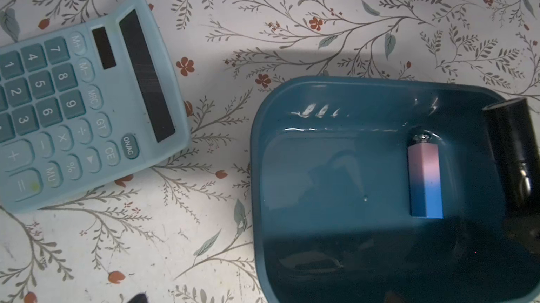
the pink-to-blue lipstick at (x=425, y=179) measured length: 78 mm.
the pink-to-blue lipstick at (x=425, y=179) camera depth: 223 mm.
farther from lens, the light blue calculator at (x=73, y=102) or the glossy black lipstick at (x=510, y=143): The light blue calculator.
